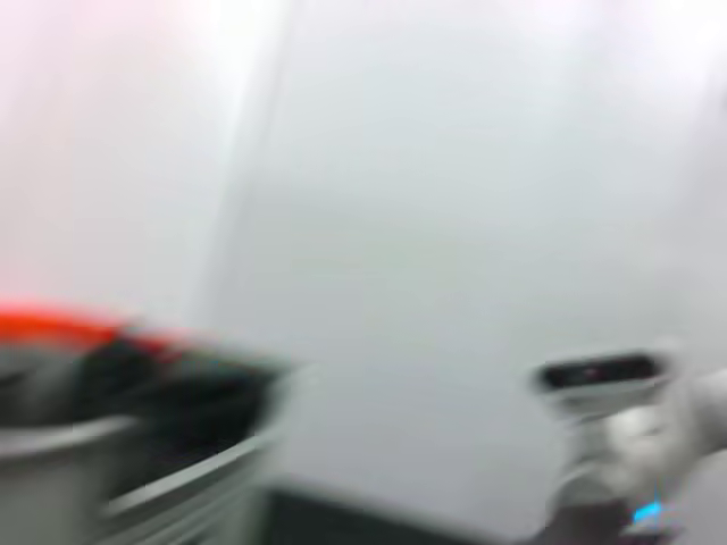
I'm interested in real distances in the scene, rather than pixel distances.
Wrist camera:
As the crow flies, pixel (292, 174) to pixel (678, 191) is 49.5 cm.
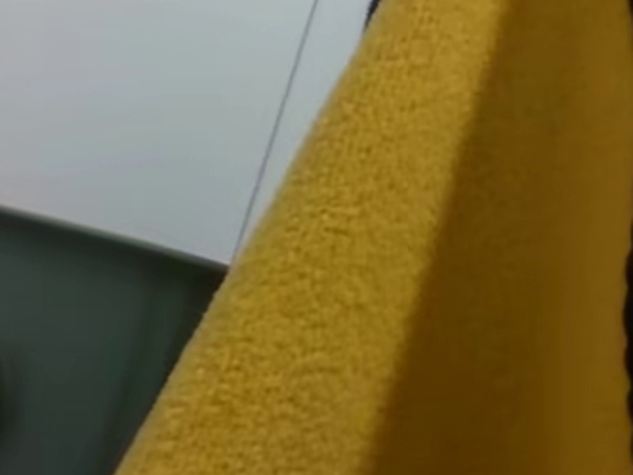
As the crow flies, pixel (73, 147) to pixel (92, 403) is 27.4 cm.
